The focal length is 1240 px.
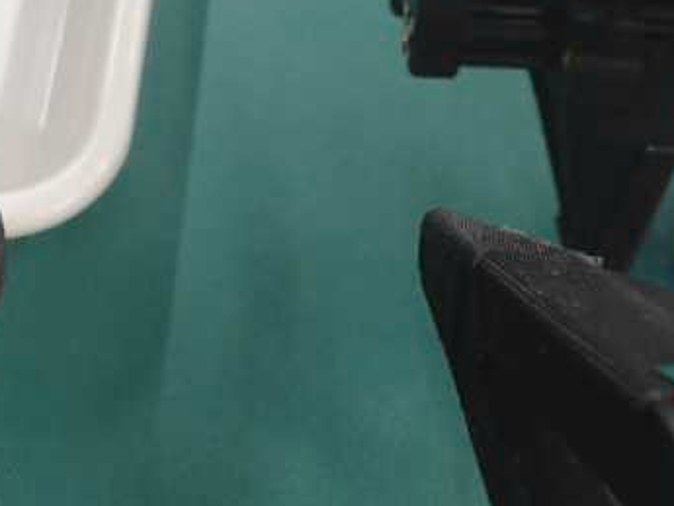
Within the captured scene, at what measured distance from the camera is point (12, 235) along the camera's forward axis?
0.272 meters

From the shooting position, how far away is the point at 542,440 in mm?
136

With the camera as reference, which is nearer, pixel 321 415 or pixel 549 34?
pixel 549 34

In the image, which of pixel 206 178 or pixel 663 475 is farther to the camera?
pixel 206 178

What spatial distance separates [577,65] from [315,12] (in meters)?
0.138

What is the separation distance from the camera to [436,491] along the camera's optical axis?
0.300m

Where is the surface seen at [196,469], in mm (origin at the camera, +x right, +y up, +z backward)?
(-33, -51, -294)

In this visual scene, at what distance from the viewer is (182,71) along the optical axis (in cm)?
34.8

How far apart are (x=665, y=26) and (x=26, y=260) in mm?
166

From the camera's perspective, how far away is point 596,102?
9.85 inches

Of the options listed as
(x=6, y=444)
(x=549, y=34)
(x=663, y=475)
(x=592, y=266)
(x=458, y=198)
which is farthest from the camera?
(x=458, y=198)

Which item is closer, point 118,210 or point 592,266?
point 592,266

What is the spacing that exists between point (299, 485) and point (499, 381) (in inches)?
6.30

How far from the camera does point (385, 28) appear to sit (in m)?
0.365

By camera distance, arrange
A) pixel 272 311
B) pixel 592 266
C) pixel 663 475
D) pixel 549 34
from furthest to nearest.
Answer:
pixel 272 311 > pixel 549 34 > pixel 592 266 > pixel 663 475

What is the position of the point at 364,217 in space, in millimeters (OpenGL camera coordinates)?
(7, 9, -333)

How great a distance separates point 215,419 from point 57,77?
0.348 feet

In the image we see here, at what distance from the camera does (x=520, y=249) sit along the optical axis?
141mm

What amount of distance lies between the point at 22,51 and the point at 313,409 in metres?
0.131

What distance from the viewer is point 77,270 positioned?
31.4 centimetres

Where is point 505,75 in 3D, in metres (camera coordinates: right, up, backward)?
(0.048, 0.051, -0.362)

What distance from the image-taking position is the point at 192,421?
30.0 cm
